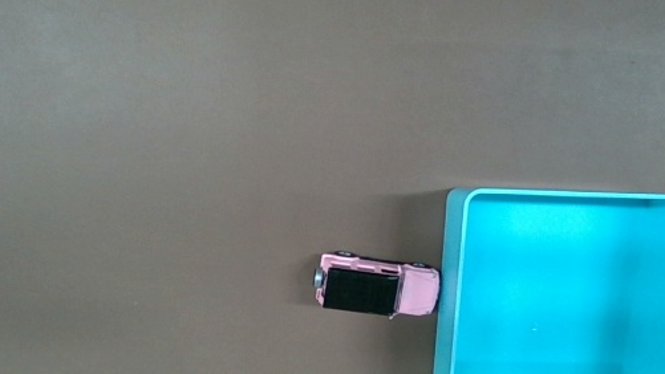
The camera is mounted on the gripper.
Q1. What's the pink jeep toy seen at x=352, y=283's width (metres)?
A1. 0.052 metres wide.

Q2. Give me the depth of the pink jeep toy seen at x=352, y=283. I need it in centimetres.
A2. It's roughly 50.8 centimetres from the lens.

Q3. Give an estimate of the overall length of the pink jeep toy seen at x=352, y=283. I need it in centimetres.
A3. Roughly 12.8 centimetres.

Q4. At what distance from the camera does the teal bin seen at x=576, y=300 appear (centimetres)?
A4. The camera is 57.1 centimetres from the teal bin seen at x=576, y=300.

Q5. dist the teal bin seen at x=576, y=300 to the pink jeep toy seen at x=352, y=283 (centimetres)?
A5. Straight line: 26.0 centimetres.

